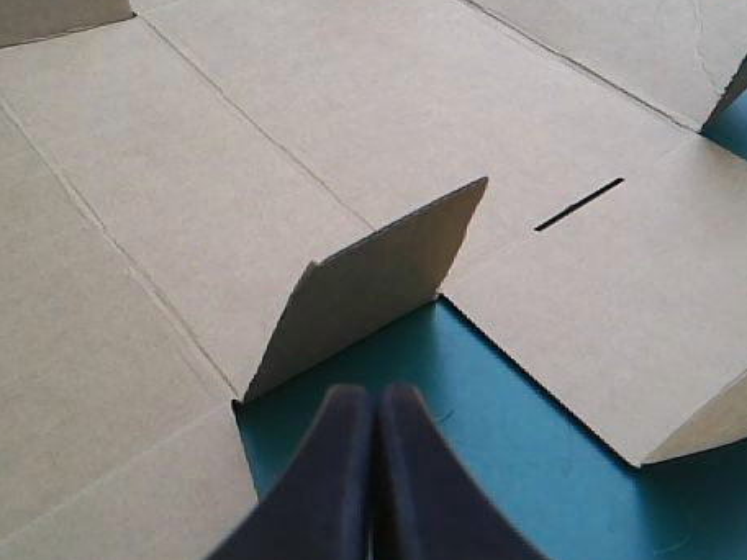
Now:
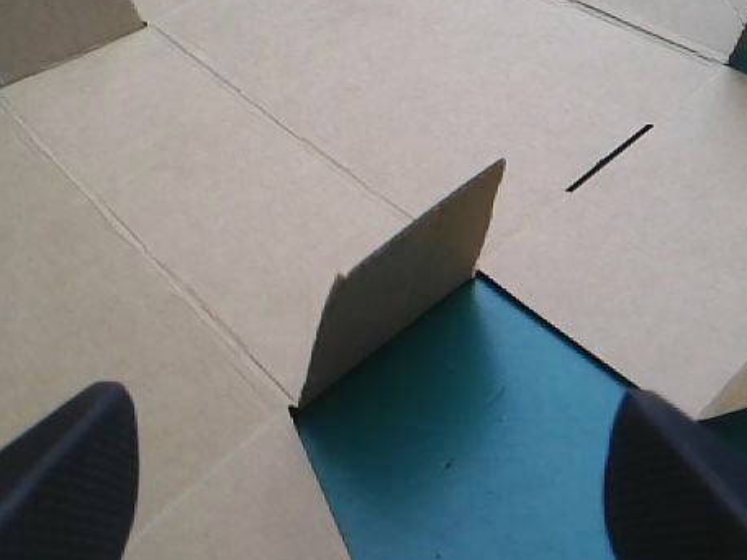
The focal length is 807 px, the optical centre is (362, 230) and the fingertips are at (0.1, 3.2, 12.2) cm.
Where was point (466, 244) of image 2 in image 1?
[434, 262]
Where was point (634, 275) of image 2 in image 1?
[593, 318]
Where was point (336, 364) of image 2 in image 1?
[289, 362]
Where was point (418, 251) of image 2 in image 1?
[390, 256]
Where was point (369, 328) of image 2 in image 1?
[329, 328]
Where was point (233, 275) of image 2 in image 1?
[192, 265]
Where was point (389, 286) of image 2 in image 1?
[356, 286]
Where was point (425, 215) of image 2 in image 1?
[403, 218]
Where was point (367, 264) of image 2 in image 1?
[341, 256]
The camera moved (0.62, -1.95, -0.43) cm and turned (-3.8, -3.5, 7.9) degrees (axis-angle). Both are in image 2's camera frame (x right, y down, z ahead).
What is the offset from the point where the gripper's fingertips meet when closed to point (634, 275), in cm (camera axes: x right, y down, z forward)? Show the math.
Match in image 1: (593, 318)
Lens distortion: small
Corrected for the turn = (593, 318) rotated by (3.8, 3.5, -7.9) degrees = (653, 229)
Disparity in y = 229 − 275 = -46 px
Pixels from centre = 229 − 230 = -1 px
Depth = (focal length × move down − pixels from centre × move ahead) ÷ disparity = (807 × (-1.95) − (-1) × (-0.43)) ÷ (-46) = (-1573.65 − 0.43) ÷ (-46) = -1574.08 ÷ (-46) = 34.2 cm
Right of the camera = (x − centre x) × depth ÷ focal length = (634 − 362) × 34.2 ÷ 807 = 11.5 cm
Down from the camera = (y − centre y) × depth ÷ focal length = (275 − 230) × 34.2 ÷ 807 = 1.9 cm
From the fingertips = (right, down, depth) − fingertips = (11.5, 1.9, 34.2) − (0.1, 3.2, 12.2) = (11.4, -1.3, 22.0) cm
Between the fingers? no
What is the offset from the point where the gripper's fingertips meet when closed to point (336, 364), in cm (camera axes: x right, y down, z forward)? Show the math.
Match in image 1: (289, 362)
Lens distortion: small
Corrected for the turn = (289, 362) rotated by (3.8, 3.5, -7.9) degrees = (354, 313)
Disparity in y = 313 − 364 = -51 px
Pixels from centre = 313 − 230 = 83 px
Depth = (focal length × move down − pixels from centre × move ahead) ÷ disparity = (807 × (-1.95) − 83 × (-0.43)) ÷ (-51) = (-1573.65 − (-35.69)) ÷ (-51) = -1537.96 ÷ (-51) = 30.2 cm
Right of the camera = (x − centre x) × depth ÷ focal length = (336 − 362) × 30.2 ÷ 807 = -1.0 cm
Down from the camera = (y − centre y) × depth ÷ focal length = (364 − 230) × 30.2 ÷ 807 = 5.0 cm
From the fingertips = (right, down, depth) − fingertips = (-1.0, 5.0, 30.2) − (0.1, 3.2, 12.2) = (-1.1, 1.8, 18.0) cm
Between the fingers? no
